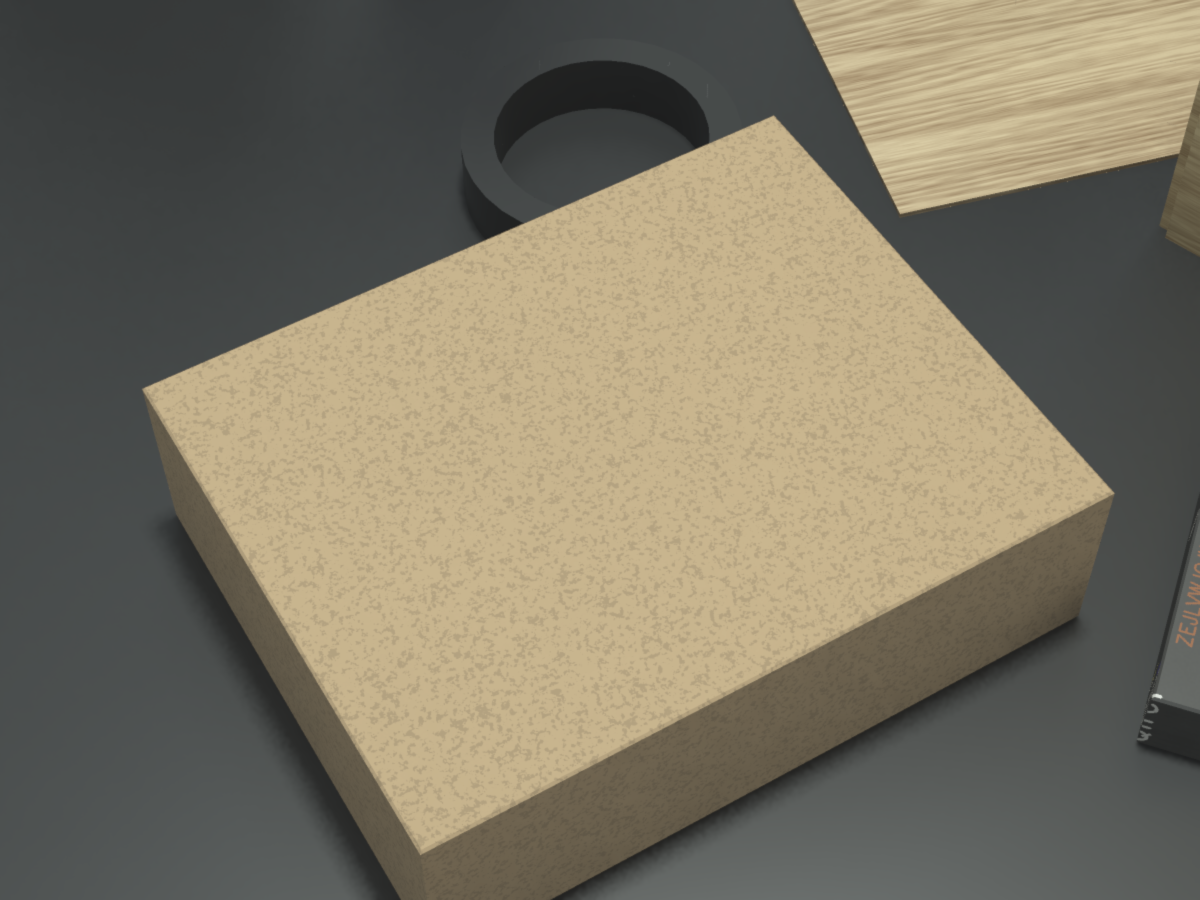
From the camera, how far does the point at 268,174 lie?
0.82 meters

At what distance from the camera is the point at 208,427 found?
0.66 meters

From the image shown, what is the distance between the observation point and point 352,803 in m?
0.65

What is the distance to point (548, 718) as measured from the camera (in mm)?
603

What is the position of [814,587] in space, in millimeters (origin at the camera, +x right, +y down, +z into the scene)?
(60, 38, 628)

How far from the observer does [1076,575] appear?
0.68 meters

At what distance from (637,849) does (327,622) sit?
112 mm

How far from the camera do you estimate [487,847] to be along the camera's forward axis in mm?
597

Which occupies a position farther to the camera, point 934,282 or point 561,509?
point 934,282

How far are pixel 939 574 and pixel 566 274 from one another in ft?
0.51

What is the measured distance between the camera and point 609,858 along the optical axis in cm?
64.3

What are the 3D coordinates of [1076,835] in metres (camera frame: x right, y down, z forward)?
(0.138, 0.112, 0.654)

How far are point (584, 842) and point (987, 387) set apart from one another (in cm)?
18.0

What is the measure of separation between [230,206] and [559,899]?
0.973 feet

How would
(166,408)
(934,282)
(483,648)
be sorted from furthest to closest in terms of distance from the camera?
(934,282)
(166,408)
(483,648)

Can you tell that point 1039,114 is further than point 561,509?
Yes

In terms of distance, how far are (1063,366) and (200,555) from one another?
0.29 m

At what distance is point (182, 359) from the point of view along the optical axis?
30.11 inches

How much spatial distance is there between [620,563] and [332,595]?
81 millimetres

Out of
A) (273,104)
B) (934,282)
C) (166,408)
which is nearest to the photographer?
(166,408)

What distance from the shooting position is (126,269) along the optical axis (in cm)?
79.0

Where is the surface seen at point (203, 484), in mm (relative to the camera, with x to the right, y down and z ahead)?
(-114, 10, 651)
